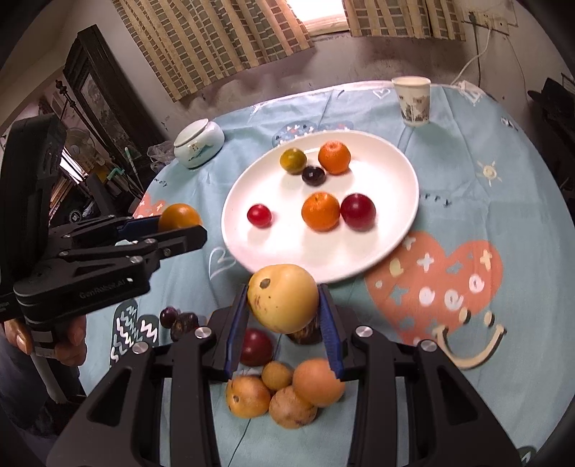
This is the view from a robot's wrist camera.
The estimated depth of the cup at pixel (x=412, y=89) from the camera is 25.4 cm.
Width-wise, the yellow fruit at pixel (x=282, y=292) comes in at 3.5 cm.
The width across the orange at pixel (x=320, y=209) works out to 4.2 cm.
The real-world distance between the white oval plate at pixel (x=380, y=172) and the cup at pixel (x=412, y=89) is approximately 16.9 cm.
